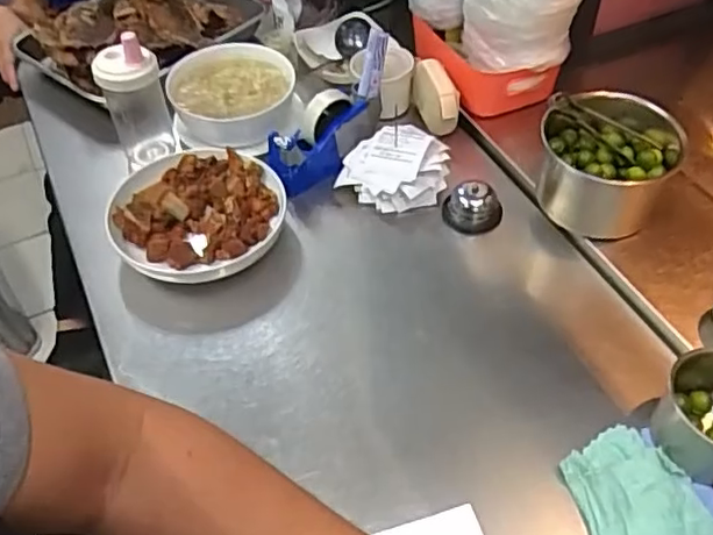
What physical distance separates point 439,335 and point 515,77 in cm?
41.2

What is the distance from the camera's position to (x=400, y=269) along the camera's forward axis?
0.90 meters

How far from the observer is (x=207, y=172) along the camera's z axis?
38.01 inches

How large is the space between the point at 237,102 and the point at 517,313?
49.8 centimetres

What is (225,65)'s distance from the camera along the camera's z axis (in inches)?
41.91

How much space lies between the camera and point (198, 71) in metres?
1.06

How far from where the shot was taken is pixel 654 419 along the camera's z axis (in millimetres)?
729

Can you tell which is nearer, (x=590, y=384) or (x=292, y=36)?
(x=590, y=384)

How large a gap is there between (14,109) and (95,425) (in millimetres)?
2300

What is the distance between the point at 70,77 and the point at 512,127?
69.8 cm

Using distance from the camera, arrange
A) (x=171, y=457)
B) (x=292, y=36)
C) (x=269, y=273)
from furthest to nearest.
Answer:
(x=292, y=36)
(x=269, y=273)
(x=171, y=457)

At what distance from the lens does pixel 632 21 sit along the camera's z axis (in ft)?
3.89

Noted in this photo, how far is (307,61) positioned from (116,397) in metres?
0.88

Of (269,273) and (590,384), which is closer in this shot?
(590,384)

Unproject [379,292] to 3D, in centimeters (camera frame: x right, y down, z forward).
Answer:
(3.0, 3.2, 88.4)

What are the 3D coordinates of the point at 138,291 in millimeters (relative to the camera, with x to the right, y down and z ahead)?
(-278, 30, 902)

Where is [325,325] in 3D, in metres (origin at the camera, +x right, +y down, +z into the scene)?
(-0.038, 0.071, 0.863)

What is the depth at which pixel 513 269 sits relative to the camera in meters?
0.94

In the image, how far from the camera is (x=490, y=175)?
100.0 centimetres

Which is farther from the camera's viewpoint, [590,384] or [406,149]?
[406,149]

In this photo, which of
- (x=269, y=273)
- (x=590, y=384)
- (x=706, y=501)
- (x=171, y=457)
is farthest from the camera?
(x=269, y=273)

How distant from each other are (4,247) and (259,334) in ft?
5.02

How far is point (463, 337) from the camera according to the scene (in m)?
0.86
